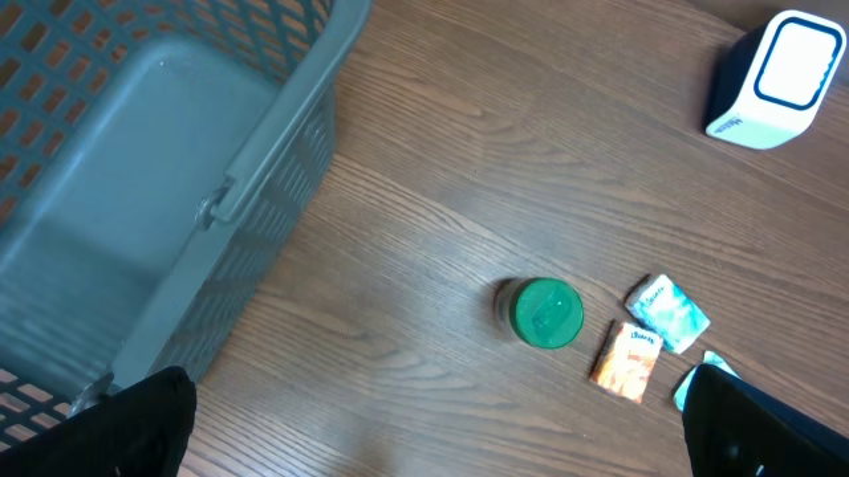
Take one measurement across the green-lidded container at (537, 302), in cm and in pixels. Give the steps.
True size ≈ 6.3 cm
Edges: (539, 278), (539, 347)
Size in the image = 347 − 278 = 69 px
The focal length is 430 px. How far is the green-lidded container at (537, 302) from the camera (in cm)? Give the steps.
Depth = focal length × true size ÷ size in the image = 430 × 6.3 ÷ 69 = 39.3 cm
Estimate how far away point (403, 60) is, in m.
0.50
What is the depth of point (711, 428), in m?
0.09
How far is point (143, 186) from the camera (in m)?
0.46
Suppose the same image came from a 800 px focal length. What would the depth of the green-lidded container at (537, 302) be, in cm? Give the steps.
Depth = focal length × true size ÷ size in the image = 800 × 6.3 ÷ 69 = 73.0 cm
